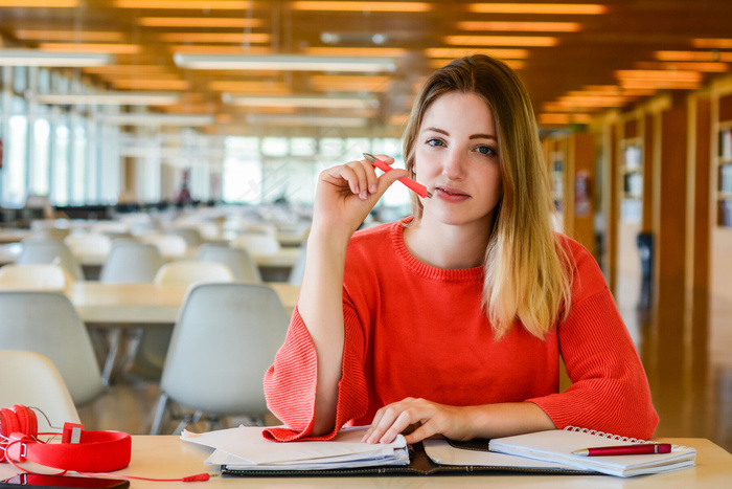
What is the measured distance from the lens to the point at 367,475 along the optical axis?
1045 mm

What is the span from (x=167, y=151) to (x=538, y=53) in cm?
979

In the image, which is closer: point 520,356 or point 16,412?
point 16,412

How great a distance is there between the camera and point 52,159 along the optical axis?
13.7 m

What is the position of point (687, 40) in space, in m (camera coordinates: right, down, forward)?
(3.38, -2.14, 8.62)

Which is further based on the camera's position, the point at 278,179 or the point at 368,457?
the point at 278,179

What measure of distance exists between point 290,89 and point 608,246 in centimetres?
649

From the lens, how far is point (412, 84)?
43.9 ft

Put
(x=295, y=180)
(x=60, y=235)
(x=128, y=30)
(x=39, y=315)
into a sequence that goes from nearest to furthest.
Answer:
(x=39, y=315) < (x=60, y=235) < (x=128, y=30) < (x=295, y=180)

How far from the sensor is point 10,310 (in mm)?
2426

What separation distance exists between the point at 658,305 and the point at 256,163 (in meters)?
18.8

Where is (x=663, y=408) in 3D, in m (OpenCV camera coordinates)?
(1.45, 0.80, 4.01)

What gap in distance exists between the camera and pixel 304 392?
1.23 meters

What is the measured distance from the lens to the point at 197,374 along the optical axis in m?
2.51

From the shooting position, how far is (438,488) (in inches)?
39.1

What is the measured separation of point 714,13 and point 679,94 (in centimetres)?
461

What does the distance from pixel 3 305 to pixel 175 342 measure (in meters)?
0.51

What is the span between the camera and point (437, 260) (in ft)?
4.66

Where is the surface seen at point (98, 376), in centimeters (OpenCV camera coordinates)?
(-82, 41, 253)

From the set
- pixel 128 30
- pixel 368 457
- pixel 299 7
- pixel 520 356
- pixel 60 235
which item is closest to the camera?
pixel 368 457

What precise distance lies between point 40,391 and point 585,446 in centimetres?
95

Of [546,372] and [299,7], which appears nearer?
[546,372]

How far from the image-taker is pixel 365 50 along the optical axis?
10.3m
